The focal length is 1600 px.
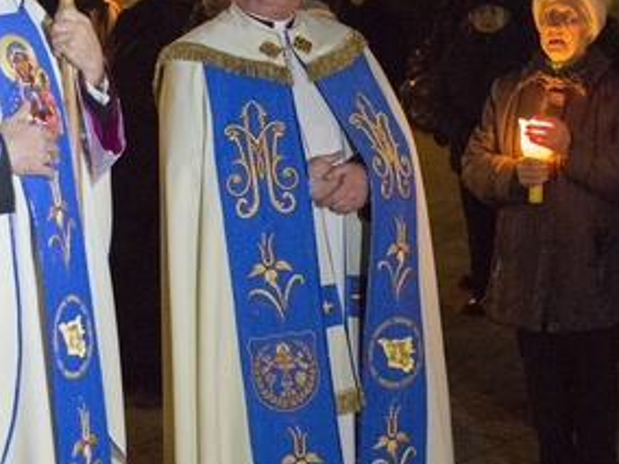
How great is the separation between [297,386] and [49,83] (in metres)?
1.28

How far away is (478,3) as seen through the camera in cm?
913

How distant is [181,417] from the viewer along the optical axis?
496cm

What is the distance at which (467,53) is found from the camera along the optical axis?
9123mm

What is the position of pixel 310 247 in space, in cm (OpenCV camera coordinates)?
(0, 5, 506)

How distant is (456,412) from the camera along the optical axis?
7.49 m

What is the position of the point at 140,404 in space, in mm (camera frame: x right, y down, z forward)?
(-822, 837, 7810)

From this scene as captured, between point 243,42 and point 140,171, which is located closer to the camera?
point 243,42

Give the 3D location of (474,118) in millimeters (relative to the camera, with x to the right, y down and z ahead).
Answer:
(939, -647, 9106)

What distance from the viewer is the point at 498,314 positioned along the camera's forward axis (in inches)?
231

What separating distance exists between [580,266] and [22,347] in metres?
2.29

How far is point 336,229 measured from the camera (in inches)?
205

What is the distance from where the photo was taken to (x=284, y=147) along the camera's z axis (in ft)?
16.5

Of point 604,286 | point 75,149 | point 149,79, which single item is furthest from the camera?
point 149,79

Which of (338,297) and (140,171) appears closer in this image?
(338,297)

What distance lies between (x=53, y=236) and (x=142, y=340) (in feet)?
12.3

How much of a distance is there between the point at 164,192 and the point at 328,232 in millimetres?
558

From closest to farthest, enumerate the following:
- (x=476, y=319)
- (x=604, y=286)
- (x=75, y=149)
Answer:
(x=75, y=149) → (x=604, y=286) → (x=476, y=319)

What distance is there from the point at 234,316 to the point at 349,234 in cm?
56

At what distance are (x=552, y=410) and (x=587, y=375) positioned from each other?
24cm

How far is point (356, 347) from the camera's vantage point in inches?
206

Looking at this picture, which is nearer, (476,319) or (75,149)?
(75,149)

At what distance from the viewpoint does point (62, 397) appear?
13.9 ft
